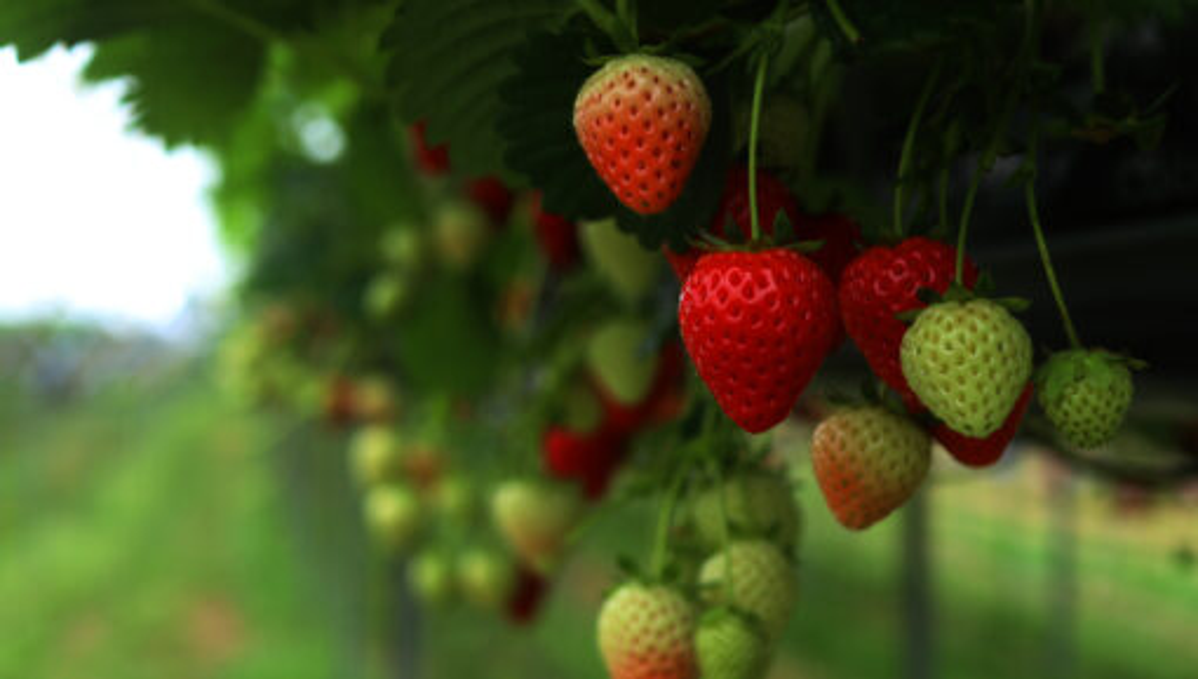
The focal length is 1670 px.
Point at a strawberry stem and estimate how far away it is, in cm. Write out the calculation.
Location: (1044, 250)
Endpoints: (1032, 132), (1072, 346)
Apparent span = √((1072 - 1032)² + (346 - 132)²) = 218 px
True span ≈ 5.0 cm
Distance from the camera = focal length × true span / apparent span = 1670 × 5.0 / 218 = 38.3 cm
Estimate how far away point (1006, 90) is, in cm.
39.5
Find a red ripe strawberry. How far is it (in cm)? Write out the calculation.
Location: (757, 330)
Endpoints: (755, 433), (757, 252)
Apparent span = √((757 - 755)² + (433 - 252)²) = 181 px
True span ≈ 3.9 cm
Distance from the camera = focal length × true span / apparent span = 1670 × 3.9 / 181 = 36.0 cm
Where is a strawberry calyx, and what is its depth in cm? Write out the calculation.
Location: (961, 297)
Endpoints: (896, 316), (1027, 299)
Apparent span = √((1027 - 896)² + (316 - 299)²) = 132 px
True span ≈ 2.8 cm
Distance from the camera = focal length × true span / apparent span = 1670 × 2.8 / 132 = 35.4 cm
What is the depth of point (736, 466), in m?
0.498
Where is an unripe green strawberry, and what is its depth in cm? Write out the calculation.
Location: (642, 128)
Endpoints: (640, 55), (647, 212)
Apparent span = √((647 - 640)² + (212 - 55)²) = 157 px
True span ≈ 3.3 cm
Distance from the camera = focal length × true span / apparent span = 1670 × 3.3 / 157 = 35.1 cm
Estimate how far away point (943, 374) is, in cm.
34.5
